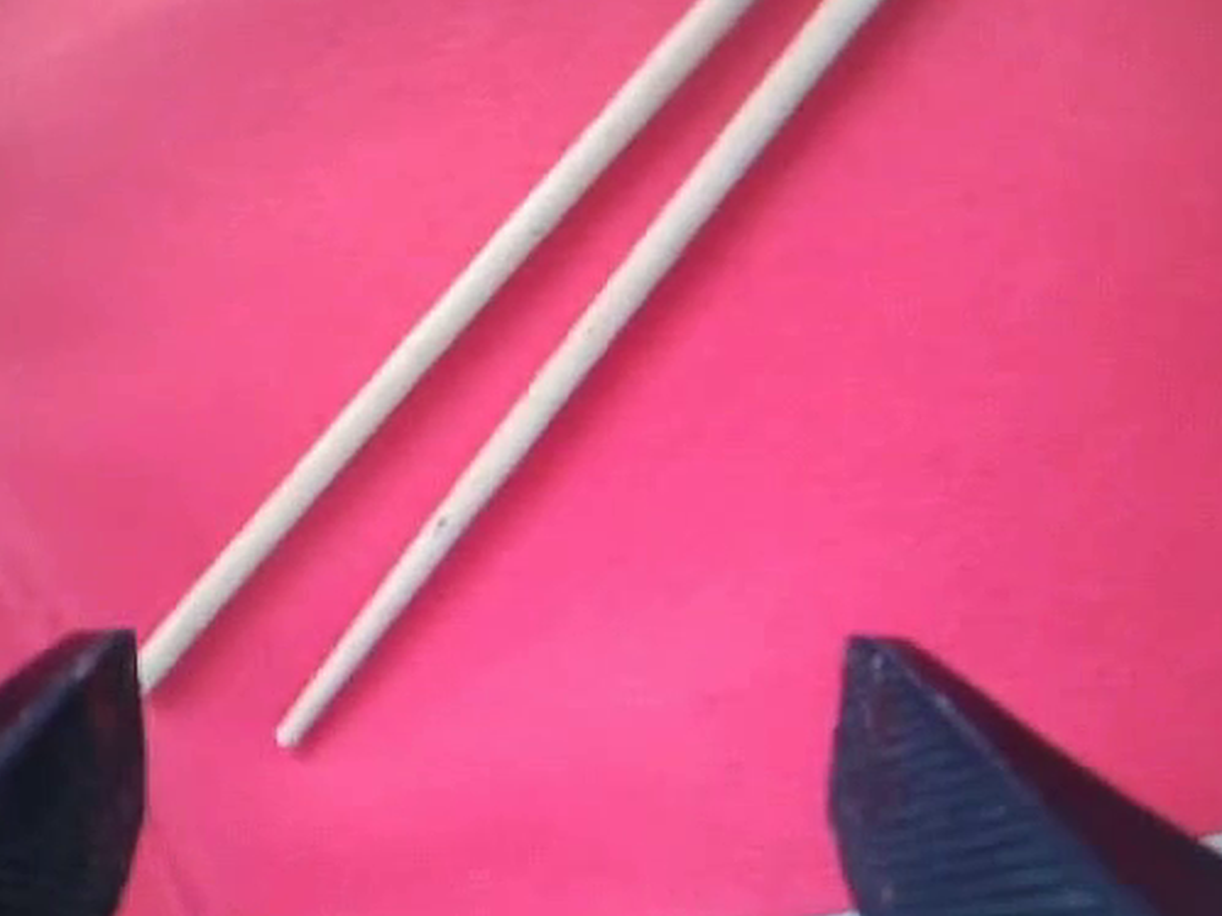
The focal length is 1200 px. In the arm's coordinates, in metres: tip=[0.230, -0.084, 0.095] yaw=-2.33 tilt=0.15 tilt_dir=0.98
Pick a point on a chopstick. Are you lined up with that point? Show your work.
Chopstick: pixel (721, 177)
Spot straight below the gripper: (582, 364)
Error right in the image ≈ 0.021 m
Error up in the image ≈ 0.034 m
Image right, in the arm's axes = (cos(yaw), sin(yaw)) = (cos(-2.33), sin(-2.33)) = (-0.688, -0.725)
Image up, in the arm's axes = (-sin(yaw), cos(yaw)) = (0.725, -0.688)
Move = error right × image right + error up × image up = 0.021 × (-0.688, -0.725) + 0.034 × (0.725, -0.688) = (0.010, -0.039) m
New position = tip + move = (0.230, -0.084) + (0.010, -0.039) = (0.240, -0.123) m
Distance to move = √(0.010² + (-0.039)²) = 0.040 m
Lined up (within 0.02 m)? 0.040 ≥ 0.02, so no
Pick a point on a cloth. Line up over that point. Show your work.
Cloth: pixel (204, 121)
Spot straight below the gripper: (582, 364)
Error right in the image ≈ -0.068 m
Error up in the image ≈ 0.040 m
Image right, in the arm's axes = (cos(yaw), sin(yaw)) = (cos(-2.33), sin(-2.33)) = (-0.688, -0.725)
Image up, in the arm's axes = (-sin(yaw), cos(yaw)) = (0.725, -0.688)
Move = error right × image right + error up × image up = -0.068 × (-0.688, -0.725) + 0.040 × (0.725, -0.688) = (0.076, 0.022) m
New position = tip + move = (0.230, -0.084) + (0.076, 0.022) = (0.306, -0.062) m
Distance to move = √(0.076² + 0.022²) = 0.079 m
Lined up before the move (within 0.02 m)? 0.079 ≥ 0.02, so no
